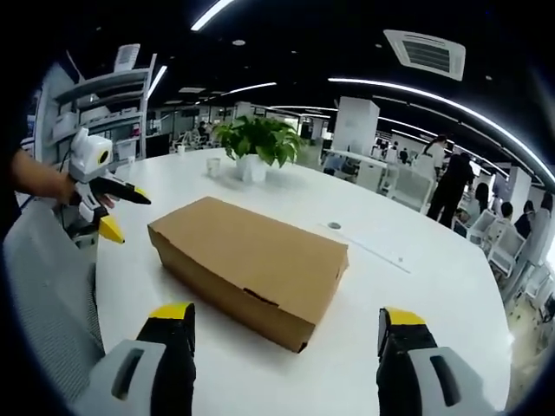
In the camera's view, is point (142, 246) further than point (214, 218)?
Yes

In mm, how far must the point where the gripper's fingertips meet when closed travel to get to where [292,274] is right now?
79

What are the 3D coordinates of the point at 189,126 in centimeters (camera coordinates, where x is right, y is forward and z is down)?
(-357.8, 543.7, -356.2)

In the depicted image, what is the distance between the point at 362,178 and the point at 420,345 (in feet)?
10.857

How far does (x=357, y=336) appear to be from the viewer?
8.69 inches

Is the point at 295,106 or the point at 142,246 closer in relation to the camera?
the point at 142,246

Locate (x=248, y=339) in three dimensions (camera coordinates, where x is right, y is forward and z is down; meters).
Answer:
(-0.050, 0.206, 0.156)

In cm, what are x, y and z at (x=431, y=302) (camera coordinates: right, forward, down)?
(31.2, 27.3, 17.2)

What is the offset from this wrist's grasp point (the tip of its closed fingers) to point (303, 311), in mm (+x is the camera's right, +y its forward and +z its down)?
(5, 33, 30)

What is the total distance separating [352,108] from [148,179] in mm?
5675

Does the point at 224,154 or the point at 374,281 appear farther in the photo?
the point at 224,154

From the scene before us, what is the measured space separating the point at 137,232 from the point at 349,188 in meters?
0.941

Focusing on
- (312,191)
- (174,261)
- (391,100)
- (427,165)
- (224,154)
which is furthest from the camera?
(391,100)

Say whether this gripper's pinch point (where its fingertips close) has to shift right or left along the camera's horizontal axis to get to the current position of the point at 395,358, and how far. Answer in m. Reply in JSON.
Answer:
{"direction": "right", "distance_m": 0.036}

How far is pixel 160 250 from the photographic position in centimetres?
25.9

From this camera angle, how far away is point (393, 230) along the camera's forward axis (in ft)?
1.816

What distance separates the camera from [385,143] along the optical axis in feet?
17.990

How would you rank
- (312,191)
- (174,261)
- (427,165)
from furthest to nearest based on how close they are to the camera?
1. (427,165)
2. (312,191)
3. (174,261)

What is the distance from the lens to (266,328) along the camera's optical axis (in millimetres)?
196

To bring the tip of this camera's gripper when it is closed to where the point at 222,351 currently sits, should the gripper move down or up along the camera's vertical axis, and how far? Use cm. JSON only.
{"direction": "down", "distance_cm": 10.9}

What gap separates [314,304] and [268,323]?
0.204 feet

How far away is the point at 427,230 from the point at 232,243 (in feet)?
2.519

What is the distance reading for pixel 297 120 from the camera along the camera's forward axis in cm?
551.3

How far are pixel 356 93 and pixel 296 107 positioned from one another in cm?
207.2

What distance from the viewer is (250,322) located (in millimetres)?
210

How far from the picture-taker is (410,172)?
1.654 metres

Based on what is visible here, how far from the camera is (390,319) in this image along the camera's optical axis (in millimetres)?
80
